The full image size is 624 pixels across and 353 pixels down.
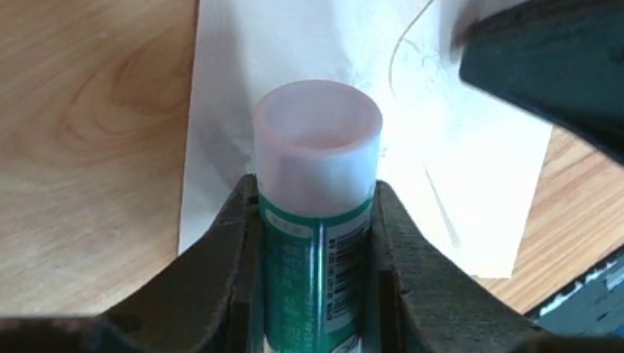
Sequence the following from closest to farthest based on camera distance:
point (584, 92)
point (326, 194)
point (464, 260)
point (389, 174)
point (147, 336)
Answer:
point (147, 336) < point (326, 194) < point (584, 92) < point (389, 174) < point (464, 260)

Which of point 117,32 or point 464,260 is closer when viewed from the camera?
point 117,32

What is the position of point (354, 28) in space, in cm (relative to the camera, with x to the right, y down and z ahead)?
(0.9, -3.1, 13.9)

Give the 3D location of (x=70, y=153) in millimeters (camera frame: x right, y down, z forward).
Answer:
(-45, -4, 126)

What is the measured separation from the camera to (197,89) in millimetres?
131

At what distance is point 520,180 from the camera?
206 mm

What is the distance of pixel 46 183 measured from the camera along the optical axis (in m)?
0.128

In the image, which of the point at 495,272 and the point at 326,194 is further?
the point at 495,272

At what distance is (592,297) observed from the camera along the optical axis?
11.02 inches

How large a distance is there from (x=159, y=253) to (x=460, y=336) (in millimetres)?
94

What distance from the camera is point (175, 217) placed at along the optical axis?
148 millimetres

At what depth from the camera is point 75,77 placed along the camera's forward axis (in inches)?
4.63

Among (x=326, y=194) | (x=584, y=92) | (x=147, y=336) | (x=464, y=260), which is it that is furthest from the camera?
(x=464, y=260)

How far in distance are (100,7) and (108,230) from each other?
50 mm

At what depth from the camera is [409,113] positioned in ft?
0.533

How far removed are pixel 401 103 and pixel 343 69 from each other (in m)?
0.021

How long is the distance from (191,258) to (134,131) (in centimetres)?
4.1

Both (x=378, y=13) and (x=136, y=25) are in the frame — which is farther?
(x=378, y=13)

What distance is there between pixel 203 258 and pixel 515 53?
0.081 meters

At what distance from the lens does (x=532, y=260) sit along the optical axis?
0.240 m

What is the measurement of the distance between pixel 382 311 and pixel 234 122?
5.7cm

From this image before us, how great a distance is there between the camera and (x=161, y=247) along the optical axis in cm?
15.1

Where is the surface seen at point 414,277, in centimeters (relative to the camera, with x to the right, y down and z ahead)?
(1.4, 1.4, 9.4)
